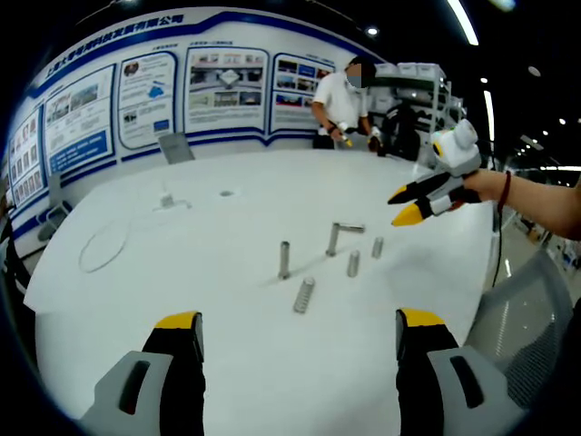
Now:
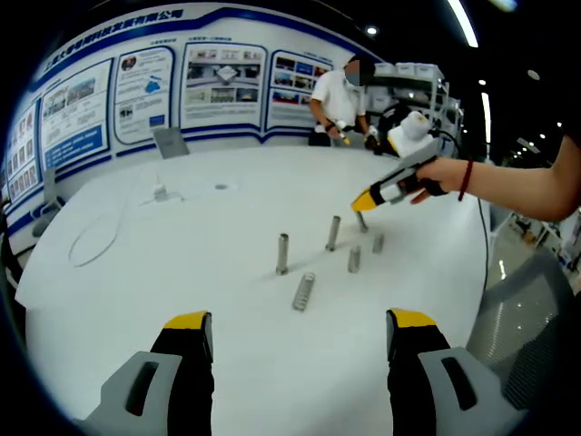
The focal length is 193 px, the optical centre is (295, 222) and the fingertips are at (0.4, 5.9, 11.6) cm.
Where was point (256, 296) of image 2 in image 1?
[259, 300]
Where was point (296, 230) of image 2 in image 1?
[297, 237]
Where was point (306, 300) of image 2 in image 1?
[306, 304]
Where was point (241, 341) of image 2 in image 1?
[244, 342]
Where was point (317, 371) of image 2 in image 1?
[315, 369]
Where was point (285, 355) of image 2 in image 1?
[286, 355]
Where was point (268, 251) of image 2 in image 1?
[269, 256]
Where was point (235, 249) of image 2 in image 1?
[239, 255]
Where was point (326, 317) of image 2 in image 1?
[325, 319]
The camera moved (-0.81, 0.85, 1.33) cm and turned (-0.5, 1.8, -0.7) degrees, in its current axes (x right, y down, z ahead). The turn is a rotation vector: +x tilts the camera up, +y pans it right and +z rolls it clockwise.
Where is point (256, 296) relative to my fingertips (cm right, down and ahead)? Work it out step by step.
Match in image 1: (259, 300)
Lens distortion: small
With the camera's turn undone = (259, 300) rotated by (0.5, -1.8, 0.7) degrees = (252, 298)
Shift in x = 252 − 256 = -4 px, too small to triangulate
Depth by eye ≈ 21.4 cm
Right of the camera ≈ -4.7 cm
Down from the camera ≈ 8.8 cm
Offset = (right, down, depth) − fingertips = (-4.7, 8.8, 21.4) − (0.4, 5.9, 11.6) = (-5.1, 2.9, 9.8) cm
Would the fingertips close on that exact spot? no
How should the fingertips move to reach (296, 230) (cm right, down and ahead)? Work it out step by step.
Match in image 1: (297, 237)
Lens distortion: small
With the camera's turn undone = (297, 237) rotated by (0.5, -1.8, 0.7) degrees = (291, 235)
Shift in x = 291 − 296 = -5 px, too small to triangulate
Depth by eye ≈ 34.6 cm
Right of the camera ≈ 0.1 cm
Down from the camera ≈ 1.3 cm
Offset = (right, down, depth) − fingertips = (0.1, 1.3, 34.6) − (0.4, 5.9, 11.6) = (-0.3, -4.6, 23.0) cm
Would the fingertips close on that exact spot? no
